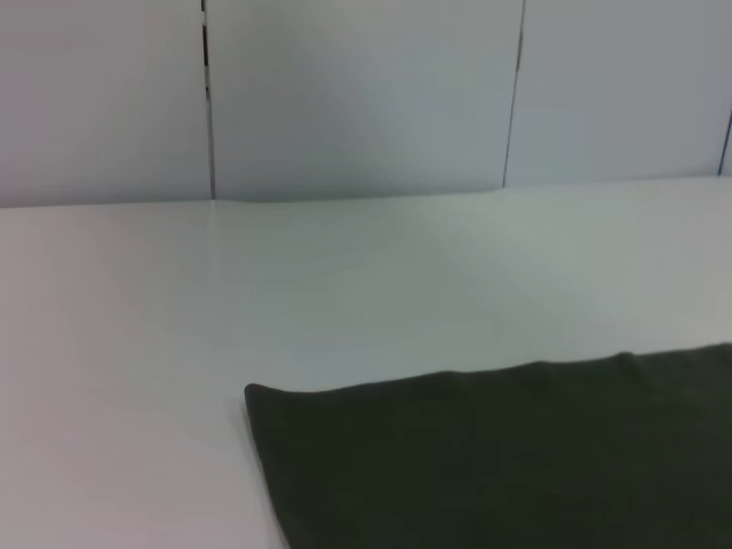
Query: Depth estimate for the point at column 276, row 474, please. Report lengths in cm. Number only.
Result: 36.0
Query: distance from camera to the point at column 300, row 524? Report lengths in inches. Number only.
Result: 12.8
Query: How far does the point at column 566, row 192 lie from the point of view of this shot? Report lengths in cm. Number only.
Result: 91.9
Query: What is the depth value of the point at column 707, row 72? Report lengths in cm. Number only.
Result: 98.2
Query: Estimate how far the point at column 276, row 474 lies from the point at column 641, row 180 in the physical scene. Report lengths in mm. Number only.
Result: 822
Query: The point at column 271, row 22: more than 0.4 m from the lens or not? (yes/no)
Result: yes
